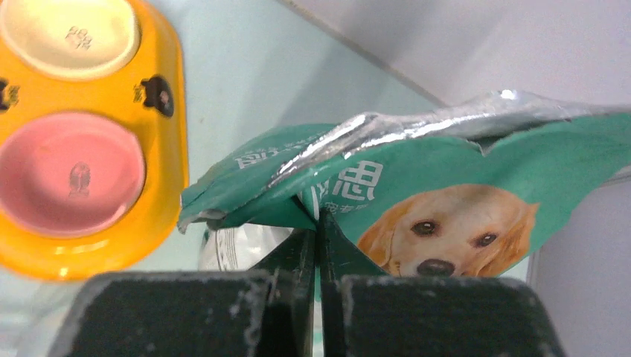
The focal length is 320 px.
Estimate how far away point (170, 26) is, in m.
0.438
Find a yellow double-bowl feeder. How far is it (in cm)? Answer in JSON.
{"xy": [95, 165], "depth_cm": 35.3}
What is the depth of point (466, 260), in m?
0.203
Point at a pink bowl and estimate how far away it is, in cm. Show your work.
Pixel: (71, 156)
Opposite edges: (72, 112), (72, 236)
Size in the image = 236 - 112 = 124 px
Real size: about 13.0 cm
Depth = focal length * real size / size in the image = 320 * 13.0 / 124 = 33.5 cm
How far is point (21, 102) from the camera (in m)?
0.324
